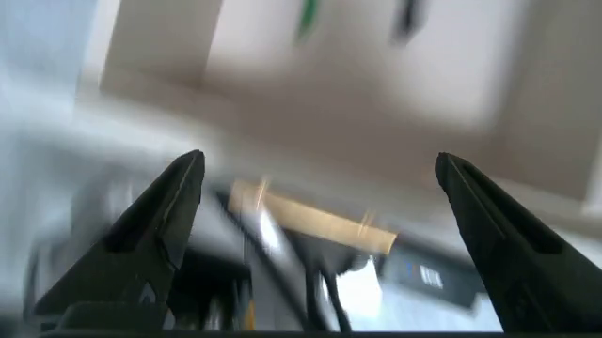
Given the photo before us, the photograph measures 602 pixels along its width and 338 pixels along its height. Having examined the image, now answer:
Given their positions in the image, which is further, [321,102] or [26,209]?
[26,209]

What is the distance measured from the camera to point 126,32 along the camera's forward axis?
0.757 ft

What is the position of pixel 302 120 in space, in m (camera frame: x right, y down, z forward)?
(0.003, -0.055, 0.357)

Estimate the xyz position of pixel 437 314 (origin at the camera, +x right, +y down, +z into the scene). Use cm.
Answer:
(29.9, 31.7, 65.8)

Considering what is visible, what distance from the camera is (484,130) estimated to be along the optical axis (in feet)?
1.105

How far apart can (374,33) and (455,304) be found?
586 mm

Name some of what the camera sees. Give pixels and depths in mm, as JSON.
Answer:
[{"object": "drawer", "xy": [395, 85], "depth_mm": 344}]

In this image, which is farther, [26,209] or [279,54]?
[26,209]

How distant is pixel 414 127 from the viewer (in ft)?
1.132

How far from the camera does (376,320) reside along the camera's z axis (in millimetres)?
681

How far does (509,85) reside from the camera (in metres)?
0.323

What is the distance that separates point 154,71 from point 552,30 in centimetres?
36.7

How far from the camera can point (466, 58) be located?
0.335 meters

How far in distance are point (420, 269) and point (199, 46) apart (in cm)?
59.7

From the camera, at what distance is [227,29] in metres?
0.356

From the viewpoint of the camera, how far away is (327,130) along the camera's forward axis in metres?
0.354

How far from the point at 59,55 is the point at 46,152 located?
0.283 meters
